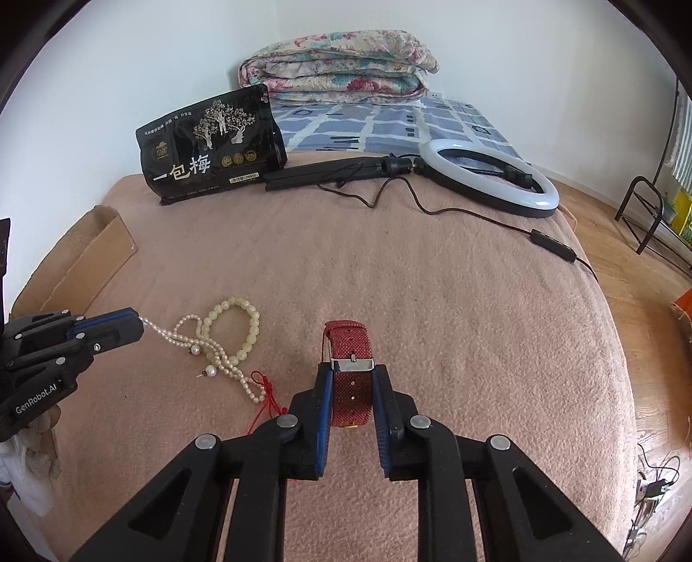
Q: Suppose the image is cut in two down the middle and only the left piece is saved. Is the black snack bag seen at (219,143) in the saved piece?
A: Yes
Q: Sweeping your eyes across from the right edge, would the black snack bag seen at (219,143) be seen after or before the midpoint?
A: After
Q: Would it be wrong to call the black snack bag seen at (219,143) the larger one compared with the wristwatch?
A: No
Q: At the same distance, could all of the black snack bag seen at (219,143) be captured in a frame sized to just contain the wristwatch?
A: No
